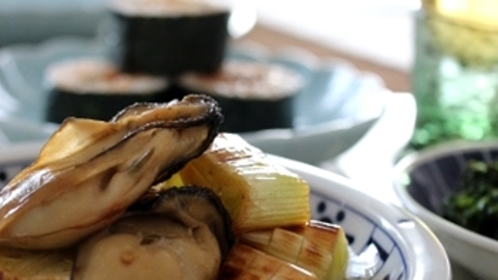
Who's farther from the camera here, the cooked oyster near (x=93, y=175) or the nori seaweed wrap near (x=248, y=94)?
=> The nori seaweed wrap
the grilled leek piece near (x=251, y=185) how wide
(Unit: inches)
=> Roughly 0.9 in
Figure out the length of the nori seaweed wrap near (x=248, y=94). (Unit: inches)
=> Roughly 2.0 in
Report the depth value at the grilled leek piece near (x=251, y=185). (Unit: inches)
=> Roughly 16.5 in
How much is the distance from the cooked oyster near (x=93, y=175) to the nori seaweed wrap near (x=248, y=94) (inches)?
=> Roughly 10.8 in
